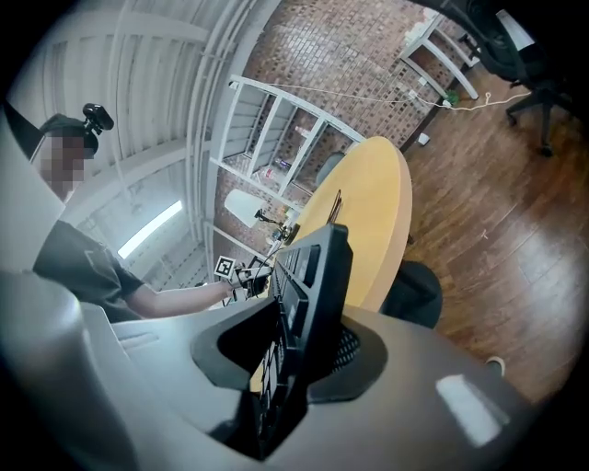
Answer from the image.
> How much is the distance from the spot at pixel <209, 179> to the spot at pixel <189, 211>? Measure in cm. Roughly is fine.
79
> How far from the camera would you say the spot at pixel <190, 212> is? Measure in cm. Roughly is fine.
260
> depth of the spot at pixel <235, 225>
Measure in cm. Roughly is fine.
330
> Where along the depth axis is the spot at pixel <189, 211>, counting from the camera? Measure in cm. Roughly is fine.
257
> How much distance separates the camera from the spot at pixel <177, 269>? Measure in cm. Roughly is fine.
360
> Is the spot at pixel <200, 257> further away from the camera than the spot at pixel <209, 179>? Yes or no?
Yes.
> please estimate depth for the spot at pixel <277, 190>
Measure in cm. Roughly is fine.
234
